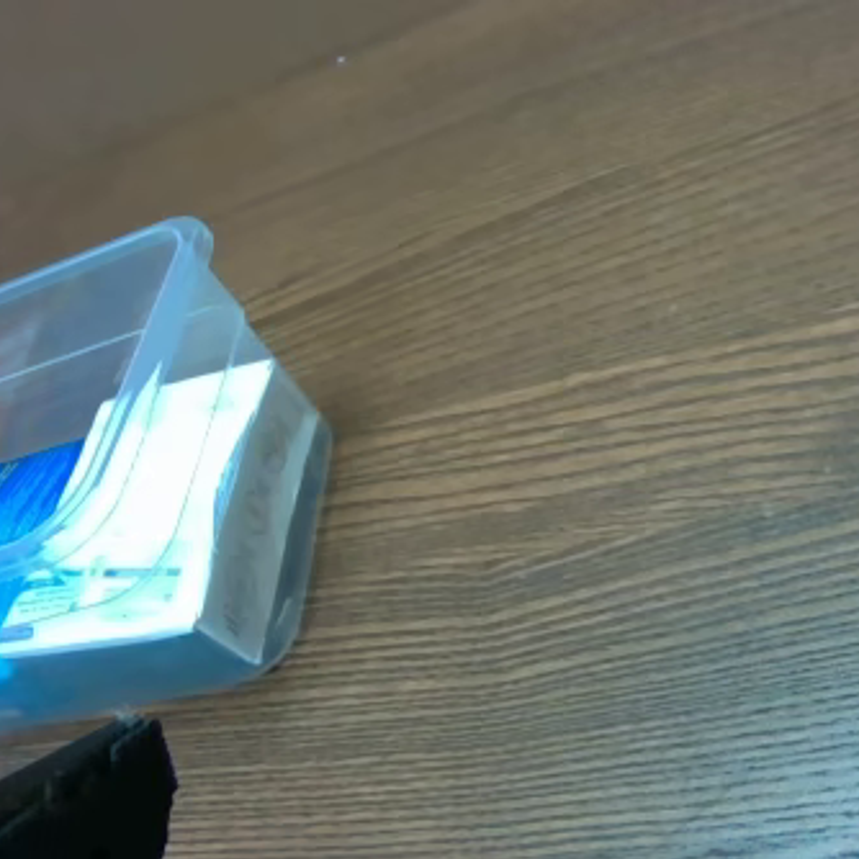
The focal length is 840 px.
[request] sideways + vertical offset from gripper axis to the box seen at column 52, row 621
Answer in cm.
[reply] Move 16.0 centimetres left and 8.4 centimetres down.
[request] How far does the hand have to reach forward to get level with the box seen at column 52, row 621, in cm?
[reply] 14.4 centimetres.
